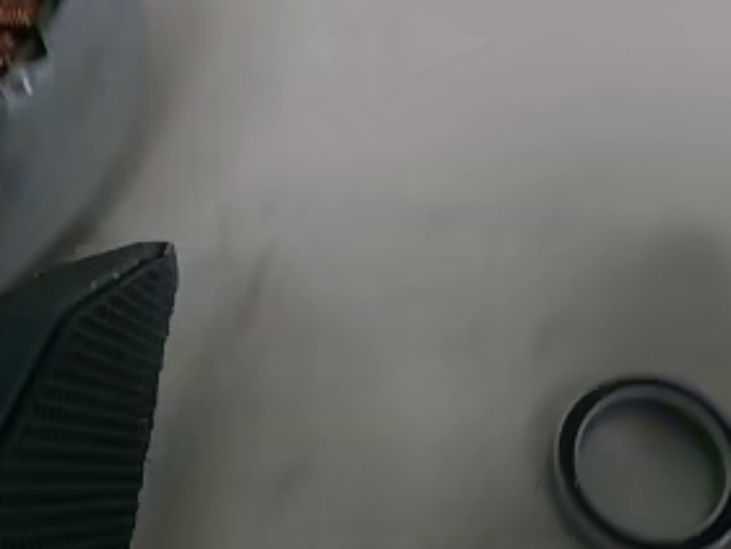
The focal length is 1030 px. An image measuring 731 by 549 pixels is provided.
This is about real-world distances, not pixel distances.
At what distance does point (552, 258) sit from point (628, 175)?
0.65 inches

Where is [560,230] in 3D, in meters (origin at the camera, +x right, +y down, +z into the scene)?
(0.024, -0.005, 0.123)

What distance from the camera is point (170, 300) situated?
0.316 ft

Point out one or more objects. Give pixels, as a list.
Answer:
- tiny ring (649,472)

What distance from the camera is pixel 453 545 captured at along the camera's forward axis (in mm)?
104

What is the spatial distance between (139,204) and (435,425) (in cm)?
4.7

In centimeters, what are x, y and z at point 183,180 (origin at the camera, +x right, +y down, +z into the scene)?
(-2.3, -1.2, 12.9)

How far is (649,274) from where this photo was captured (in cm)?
11.9

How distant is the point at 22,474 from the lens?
2.63 inches

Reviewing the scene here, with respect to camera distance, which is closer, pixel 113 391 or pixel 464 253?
pixel 113 391

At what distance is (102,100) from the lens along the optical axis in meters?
0.12

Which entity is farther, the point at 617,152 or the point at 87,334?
the point at 617,152

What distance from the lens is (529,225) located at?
0.405 ft

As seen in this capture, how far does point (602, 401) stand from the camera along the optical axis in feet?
0.36

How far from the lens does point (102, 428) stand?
0.08 meters

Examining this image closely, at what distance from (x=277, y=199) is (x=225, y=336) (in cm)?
2.0

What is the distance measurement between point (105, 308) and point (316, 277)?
1.61 inches
